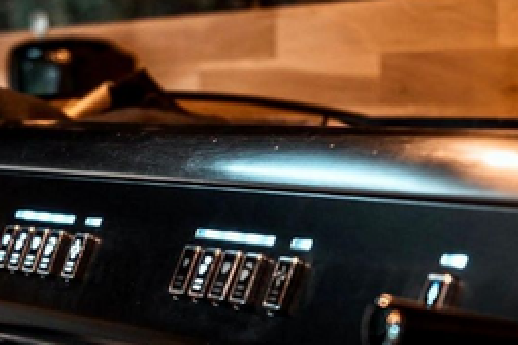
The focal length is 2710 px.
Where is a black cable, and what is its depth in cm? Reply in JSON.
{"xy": [275, 104], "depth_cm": 149.2}
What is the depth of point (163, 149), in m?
1.190
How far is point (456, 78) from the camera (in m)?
1.474
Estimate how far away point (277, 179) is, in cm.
109.8
